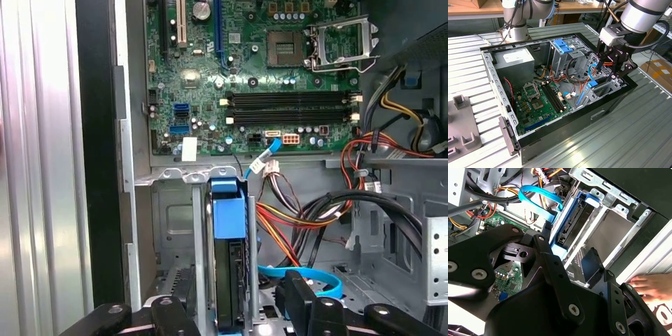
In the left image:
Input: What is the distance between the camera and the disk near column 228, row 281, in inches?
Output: About 7.4 in
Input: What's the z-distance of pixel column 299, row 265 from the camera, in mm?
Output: About 271 mm
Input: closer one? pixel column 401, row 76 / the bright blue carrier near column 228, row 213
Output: The bright blue carrier near column 228, row 213
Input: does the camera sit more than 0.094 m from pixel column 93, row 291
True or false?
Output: True
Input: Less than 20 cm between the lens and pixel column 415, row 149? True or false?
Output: False
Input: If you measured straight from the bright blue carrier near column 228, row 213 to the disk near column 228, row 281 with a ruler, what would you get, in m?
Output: About 0.048 m
